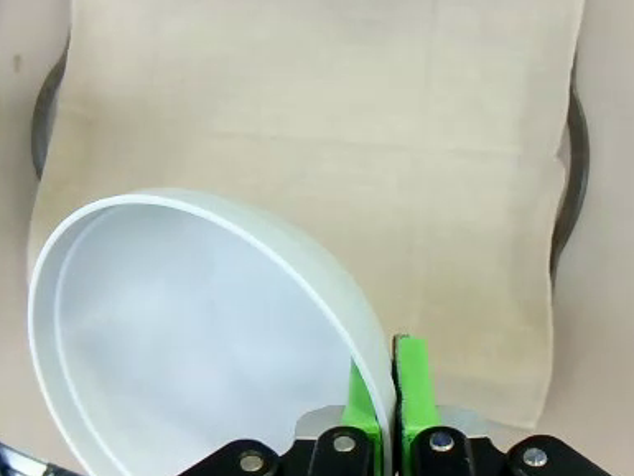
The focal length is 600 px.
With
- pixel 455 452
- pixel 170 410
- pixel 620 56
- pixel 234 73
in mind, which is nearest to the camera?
pixel 455 452

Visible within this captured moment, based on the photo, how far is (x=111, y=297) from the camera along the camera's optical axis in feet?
0.573

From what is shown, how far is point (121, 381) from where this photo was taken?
0.182 m

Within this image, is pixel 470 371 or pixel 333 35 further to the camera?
pixel 333 35

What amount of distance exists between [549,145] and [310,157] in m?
0.165

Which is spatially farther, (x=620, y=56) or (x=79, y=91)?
(x=79, y=91)

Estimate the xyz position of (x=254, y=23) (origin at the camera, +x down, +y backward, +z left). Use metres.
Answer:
(-0.158, -0.426, 0.049)

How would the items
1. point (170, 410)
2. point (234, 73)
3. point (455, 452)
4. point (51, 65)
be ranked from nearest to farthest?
1. point (455, 452)
2. point (170, 410)
3. point (234, 73)
4. point (51, 65)

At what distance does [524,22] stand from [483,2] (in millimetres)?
32

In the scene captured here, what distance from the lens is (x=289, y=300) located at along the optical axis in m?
0.170

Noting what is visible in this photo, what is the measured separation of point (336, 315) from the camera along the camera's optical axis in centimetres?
12.8

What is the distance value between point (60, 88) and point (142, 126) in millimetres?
82

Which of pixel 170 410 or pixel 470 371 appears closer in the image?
pixel 170 410

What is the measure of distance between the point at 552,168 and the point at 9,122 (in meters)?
0.460

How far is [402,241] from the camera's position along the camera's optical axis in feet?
1.318

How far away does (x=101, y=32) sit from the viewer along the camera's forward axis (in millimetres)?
444

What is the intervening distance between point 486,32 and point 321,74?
121 millimetres

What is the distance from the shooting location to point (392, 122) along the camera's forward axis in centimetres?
40.4

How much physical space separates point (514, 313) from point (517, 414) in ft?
0.247

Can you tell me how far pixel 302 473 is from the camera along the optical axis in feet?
0.377

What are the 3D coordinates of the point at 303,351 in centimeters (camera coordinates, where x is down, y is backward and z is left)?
(3.4, -17.5, 0.4)

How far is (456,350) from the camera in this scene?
384 mm

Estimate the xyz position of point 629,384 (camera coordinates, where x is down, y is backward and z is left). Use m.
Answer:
(0.108, -0.378, -0.220)
